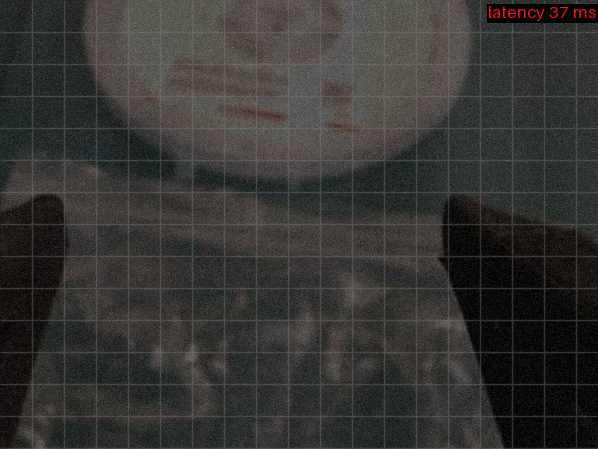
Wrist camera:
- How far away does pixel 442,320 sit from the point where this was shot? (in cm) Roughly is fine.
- 42 cm or so.
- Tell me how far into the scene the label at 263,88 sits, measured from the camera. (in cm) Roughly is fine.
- Depth: 48 cm.
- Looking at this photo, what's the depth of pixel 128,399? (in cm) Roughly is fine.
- About 40 cm.
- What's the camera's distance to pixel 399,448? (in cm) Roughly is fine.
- Approximately 39 cm.
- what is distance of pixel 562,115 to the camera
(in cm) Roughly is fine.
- I'd say 49 cm.
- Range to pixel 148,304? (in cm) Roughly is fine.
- 42 cm.
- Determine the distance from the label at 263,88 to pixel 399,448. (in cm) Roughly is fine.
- I'd say 17 cm.
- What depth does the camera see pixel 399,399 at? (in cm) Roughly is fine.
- 40 cm or so.
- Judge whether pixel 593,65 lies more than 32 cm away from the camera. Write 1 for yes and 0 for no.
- 1
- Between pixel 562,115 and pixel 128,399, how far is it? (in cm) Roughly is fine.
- approx 22 cm
